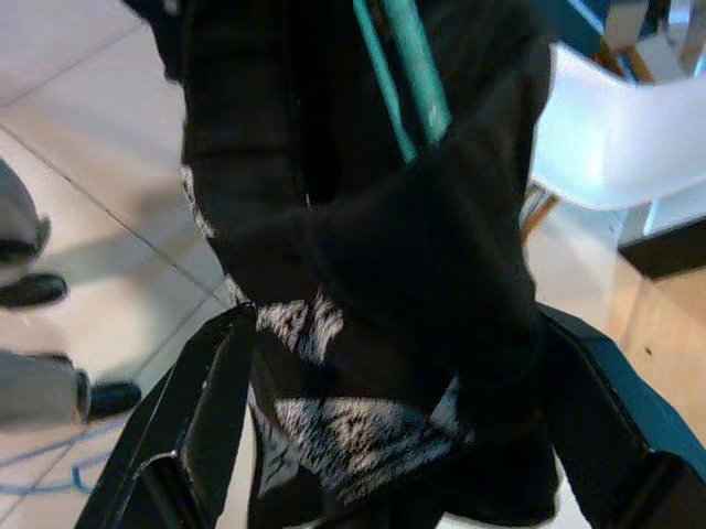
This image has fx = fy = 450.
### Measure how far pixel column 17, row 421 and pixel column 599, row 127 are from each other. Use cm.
About 108.2 cm apart.

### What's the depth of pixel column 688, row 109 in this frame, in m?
About 0.860 m from the camera.

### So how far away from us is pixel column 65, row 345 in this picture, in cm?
It's 81.8 cm away.

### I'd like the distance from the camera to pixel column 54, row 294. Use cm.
It's 85.2 cm away.

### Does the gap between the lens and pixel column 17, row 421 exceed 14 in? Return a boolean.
True

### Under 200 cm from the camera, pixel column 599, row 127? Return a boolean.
True

